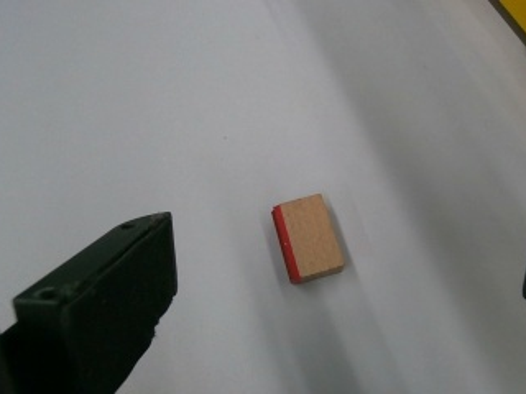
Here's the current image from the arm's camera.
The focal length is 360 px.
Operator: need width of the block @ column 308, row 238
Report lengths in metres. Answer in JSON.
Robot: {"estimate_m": 0.025}
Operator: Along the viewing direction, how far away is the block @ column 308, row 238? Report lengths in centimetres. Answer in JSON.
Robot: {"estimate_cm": 15.7}
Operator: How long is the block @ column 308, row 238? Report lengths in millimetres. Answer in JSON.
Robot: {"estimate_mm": 36}
